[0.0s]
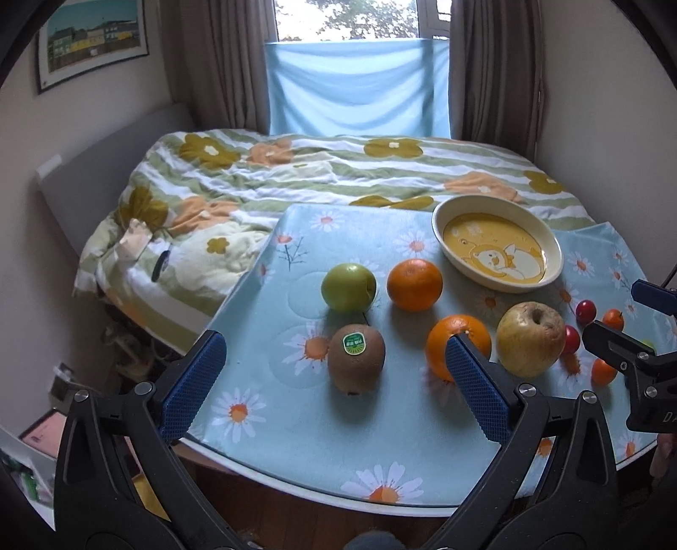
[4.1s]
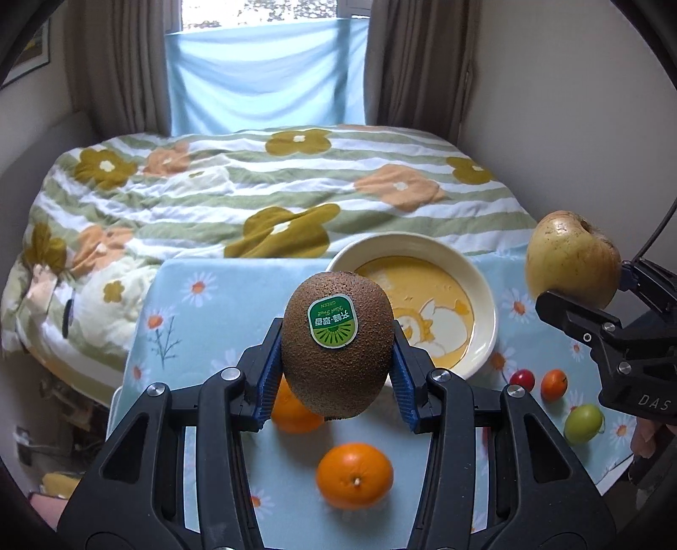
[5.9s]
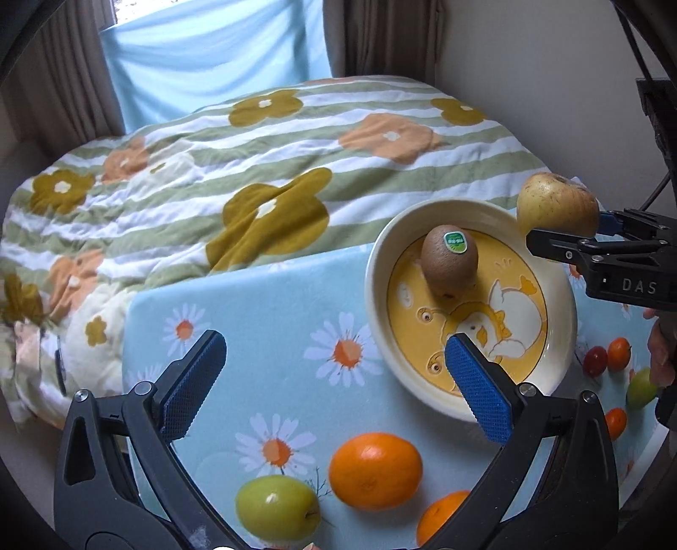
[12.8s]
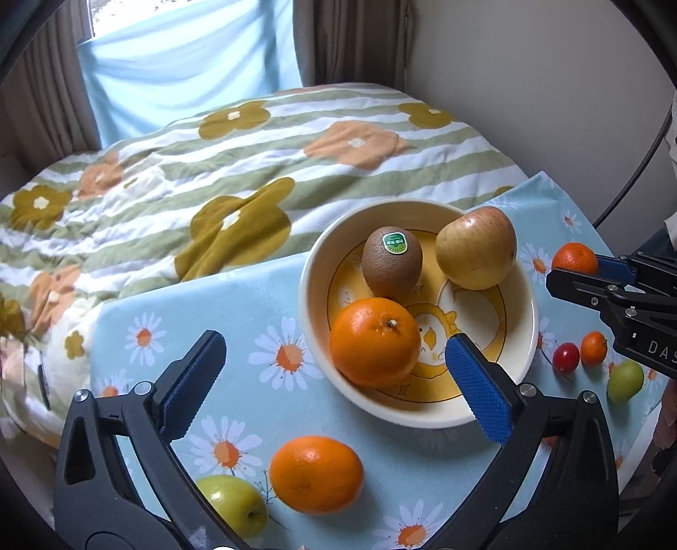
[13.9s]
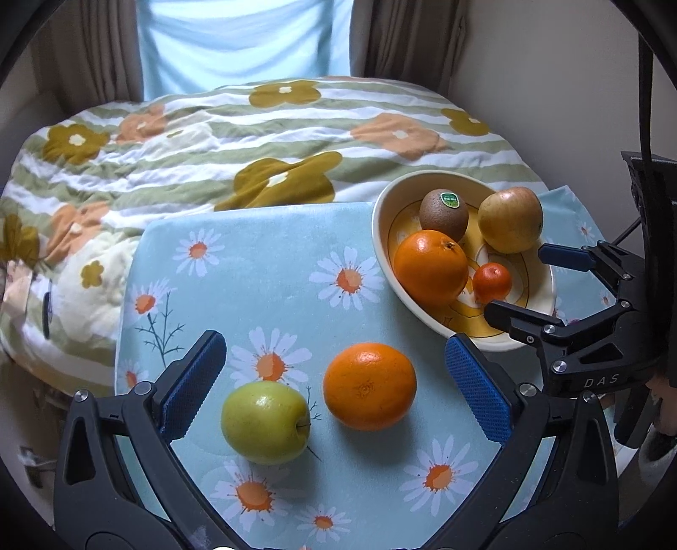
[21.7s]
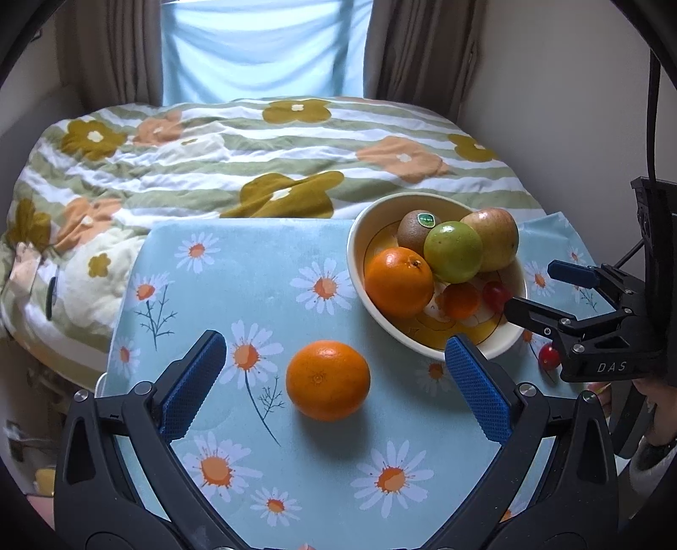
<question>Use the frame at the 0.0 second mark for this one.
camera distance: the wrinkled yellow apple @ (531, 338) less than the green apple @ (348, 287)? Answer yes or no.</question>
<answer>yes</answer>
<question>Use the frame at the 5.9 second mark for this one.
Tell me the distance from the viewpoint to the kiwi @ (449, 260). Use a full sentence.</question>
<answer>The z-distance from the camera to the kiwi @ (449, 260) is 7.2 in.</answer>
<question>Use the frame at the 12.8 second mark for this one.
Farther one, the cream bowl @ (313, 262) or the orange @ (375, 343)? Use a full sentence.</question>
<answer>For the cream bowl @ (313, 262) versus the orange @ (375, 343), the deeper object is the cream bowl.</answer>
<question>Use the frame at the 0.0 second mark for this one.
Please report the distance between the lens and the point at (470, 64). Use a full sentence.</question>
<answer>The camera is separated from the point at (470, 64) by 38.7 in.</answer>
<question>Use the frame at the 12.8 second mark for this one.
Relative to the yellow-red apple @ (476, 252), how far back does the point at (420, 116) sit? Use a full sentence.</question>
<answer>Along the depth axis, the point at (420, 116) lies beyond the yellow-red apple @ (476, 252) by 25.1 in.</answer>
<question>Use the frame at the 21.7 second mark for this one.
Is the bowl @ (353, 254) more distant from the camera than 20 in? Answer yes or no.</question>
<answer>no</answer>
